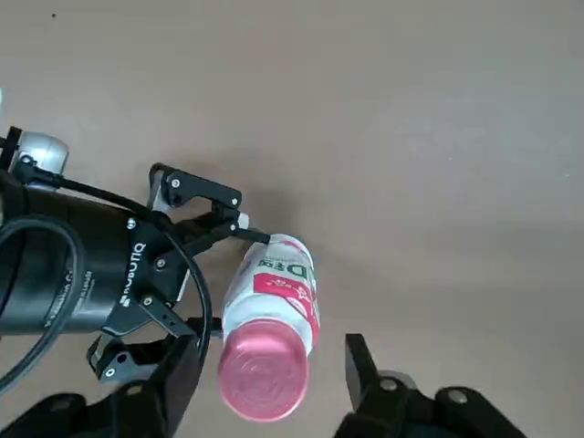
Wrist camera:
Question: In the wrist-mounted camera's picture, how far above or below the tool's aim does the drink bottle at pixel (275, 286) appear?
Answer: 0.016 m up

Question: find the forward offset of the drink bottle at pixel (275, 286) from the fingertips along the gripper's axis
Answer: approx. 0.036 m

